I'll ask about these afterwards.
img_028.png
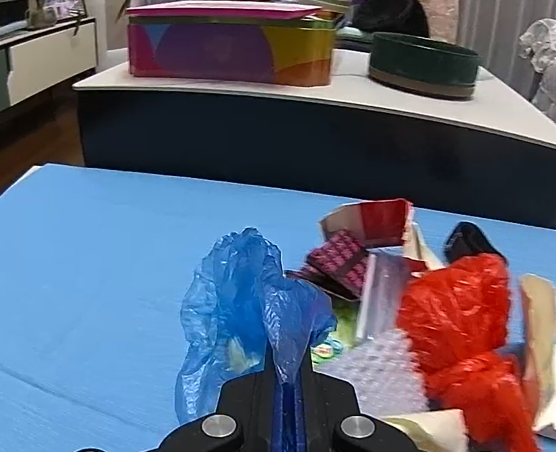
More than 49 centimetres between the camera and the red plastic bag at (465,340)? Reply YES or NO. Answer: NO
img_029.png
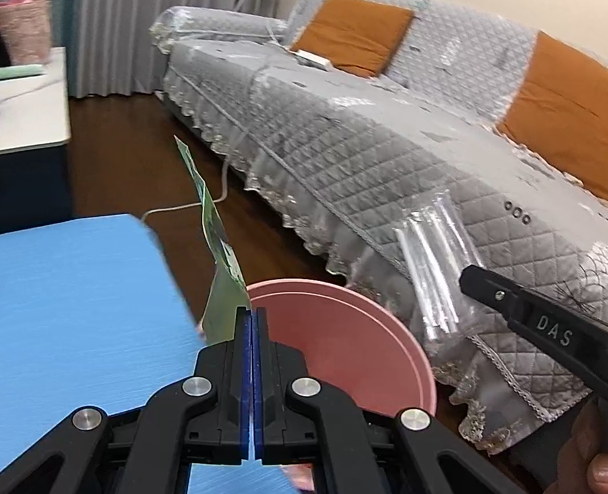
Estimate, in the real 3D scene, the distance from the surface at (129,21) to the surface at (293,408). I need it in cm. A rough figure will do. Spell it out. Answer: Two hundred twenty-five centimetres
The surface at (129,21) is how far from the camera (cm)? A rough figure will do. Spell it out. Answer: One hundred fifty-seven centimetres
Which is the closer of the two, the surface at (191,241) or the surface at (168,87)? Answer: The surface at (191,241)
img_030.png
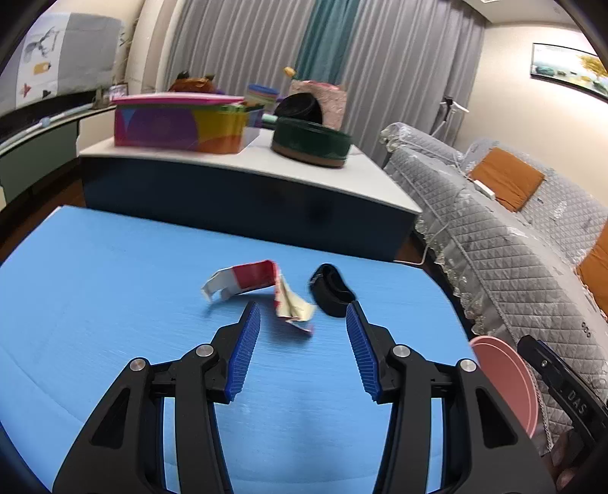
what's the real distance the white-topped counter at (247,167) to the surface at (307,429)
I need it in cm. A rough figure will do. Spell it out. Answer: Thirty centimetres
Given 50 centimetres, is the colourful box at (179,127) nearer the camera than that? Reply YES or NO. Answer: YES
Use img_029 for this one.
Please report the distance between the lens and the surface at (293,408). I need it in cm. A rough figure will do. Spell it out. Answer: Eight centimetres
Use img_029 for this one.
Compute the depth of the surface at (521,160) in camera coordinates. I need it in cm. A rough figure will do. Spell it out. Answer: Seventy-two centimetres
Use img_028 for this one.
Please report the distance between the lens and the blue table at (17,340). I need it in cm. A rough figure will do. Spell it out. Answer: Twenty-five centimetres
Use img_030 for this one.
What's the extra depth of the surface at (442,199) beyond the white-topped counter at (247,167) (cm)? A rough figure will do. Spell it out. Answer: Sixty-five centimetres
